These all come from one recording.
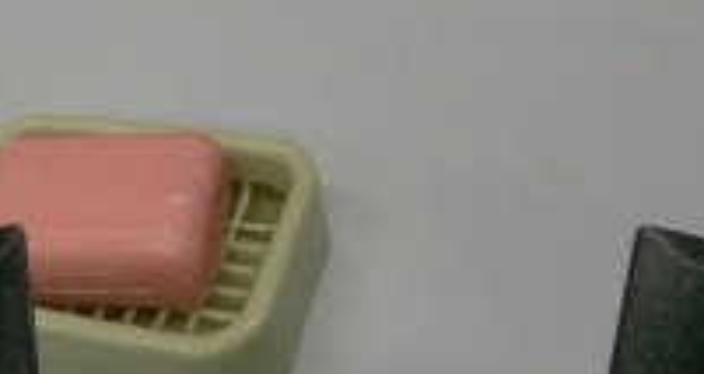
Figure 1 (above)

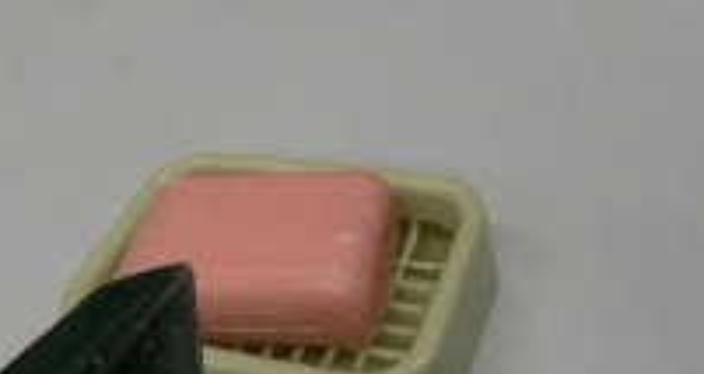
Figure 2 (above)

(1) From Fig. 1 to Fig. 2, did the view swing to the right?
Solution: No.
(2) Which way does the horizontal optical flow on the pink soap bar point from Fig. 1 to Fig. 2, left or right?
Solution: Right.
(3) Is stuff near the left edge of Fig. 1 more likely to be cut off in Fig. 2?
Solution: No.
